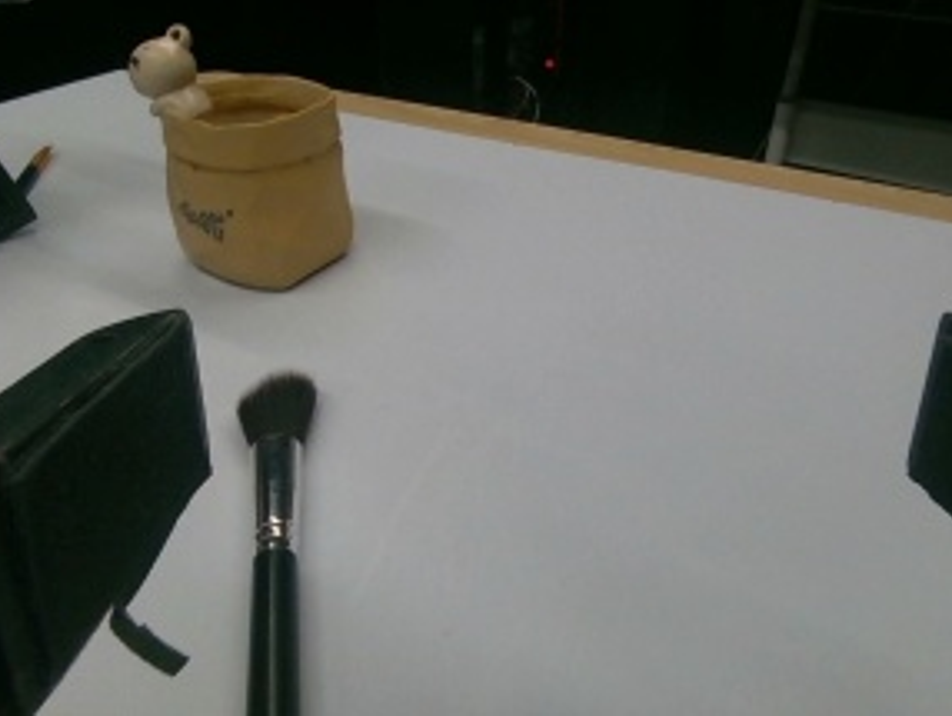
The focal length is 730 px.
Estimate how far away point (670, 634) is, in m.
0.18
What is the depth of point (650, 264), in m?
0.34
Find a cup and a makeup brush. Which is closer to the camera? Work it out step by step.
Cup: at (257, 184), depth: about 29.8 cm
Makeup brush: at (274, 551), depth: about 19.3 cm
Depths: 19.3 < 29.8
Answer: makeup brush
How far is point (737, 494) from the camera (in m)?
0.22
